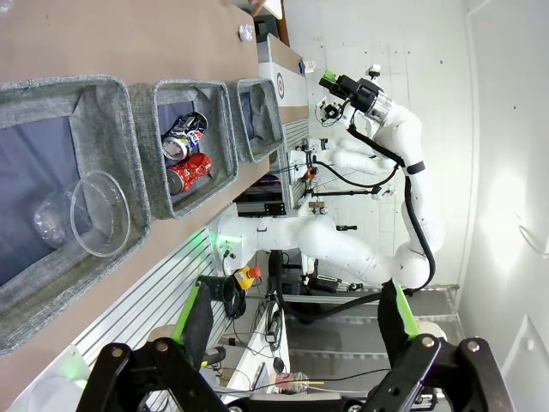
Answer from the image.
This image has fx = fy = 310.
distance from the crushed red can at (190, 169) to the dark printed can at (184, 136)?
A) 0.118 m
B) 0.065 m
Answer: B
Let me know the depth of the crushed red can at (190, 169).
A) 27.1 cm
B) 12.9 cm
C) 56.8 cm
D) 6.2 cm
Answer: C
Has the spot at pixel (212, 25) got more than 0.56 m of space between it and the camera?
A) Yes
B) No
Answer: A
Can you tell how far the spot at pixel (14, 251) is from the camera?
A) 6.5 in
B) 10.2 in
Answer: B
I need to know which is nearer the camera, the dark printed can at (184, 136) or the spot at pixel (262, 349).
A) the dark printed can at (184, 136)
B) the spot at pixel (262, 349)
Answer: A
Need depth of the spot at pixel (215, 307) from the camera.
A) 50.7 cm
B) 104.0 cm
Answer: B
